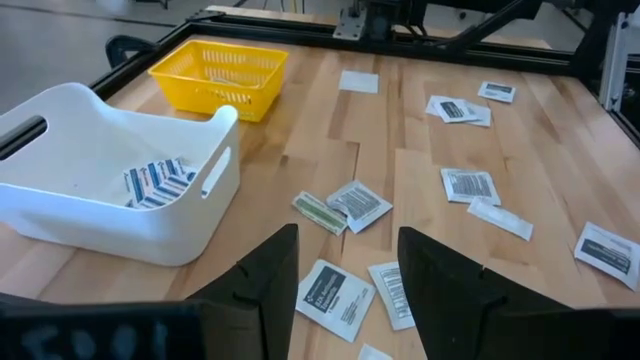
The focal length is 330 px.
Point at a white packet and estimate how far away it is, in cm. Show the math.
Pixel: (336, 295)
Edges: (320, 324), (347, 273)
Size in the image = √((347 − 320)² + (324 − 273)²) = 58 px
Physical size ≈ 4.7 cm
Distance = focal length × physical size ÷ size in the image = 330 × 4.7 ÷ 58 = 26.7 cm
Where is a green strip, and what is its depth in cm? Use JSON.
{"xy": [301, 203], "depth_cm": 32.6}
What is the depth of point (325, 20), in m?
0.678
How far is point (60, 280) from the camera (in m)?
0.256
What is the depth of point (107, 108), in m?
0.332
